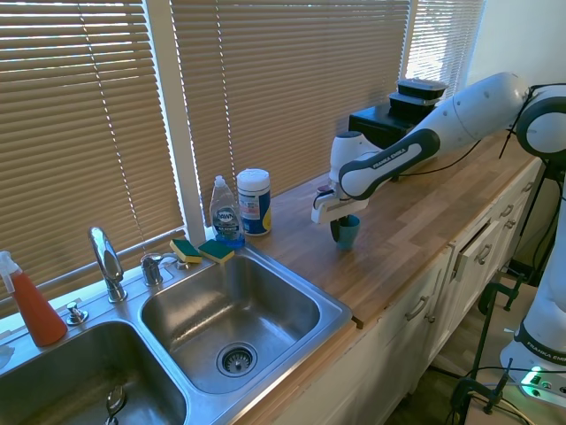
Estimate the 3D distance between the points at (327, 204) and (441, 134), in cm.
36.3
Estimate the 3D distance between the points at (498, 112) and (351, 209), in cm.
47.9
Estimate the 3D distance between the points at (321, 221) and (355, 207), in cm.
12.7
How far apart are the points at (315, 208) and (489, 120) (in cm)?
47.3
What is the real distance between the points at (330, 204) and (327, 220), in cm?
5.2
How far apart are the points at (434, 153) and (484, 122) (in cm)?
10.6
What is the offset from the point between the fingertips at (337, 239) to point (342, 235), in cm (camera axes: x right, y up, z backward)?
1.5, 1.2, 1.2
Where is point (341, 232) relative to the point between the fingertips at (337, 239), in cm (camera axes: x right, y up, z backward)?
1.1, 2.4, 2.0
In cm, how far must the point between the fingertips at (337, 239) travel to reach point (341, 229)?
4.1
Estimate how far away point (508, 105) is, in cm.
65.7
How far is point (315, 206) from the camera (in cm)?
99.8
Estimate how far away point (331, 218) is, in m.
1.03
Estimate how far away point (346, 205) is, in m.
1.05
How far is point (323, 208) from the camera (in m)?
1.00
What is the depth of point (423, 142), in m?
0.74
